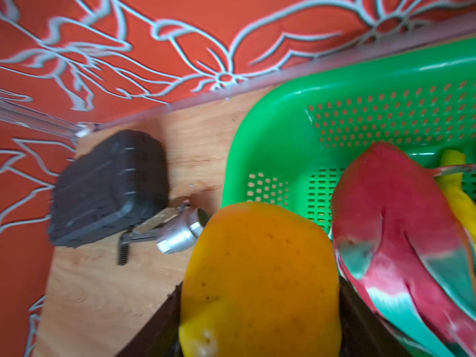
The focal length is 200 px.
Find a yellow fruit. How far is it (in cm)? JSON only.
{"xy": [260, 278], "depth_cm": 7.0}
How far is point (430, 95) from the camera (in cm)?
13.3
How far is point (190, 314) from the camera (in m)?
0.068
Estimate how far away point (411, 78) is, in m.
0.125
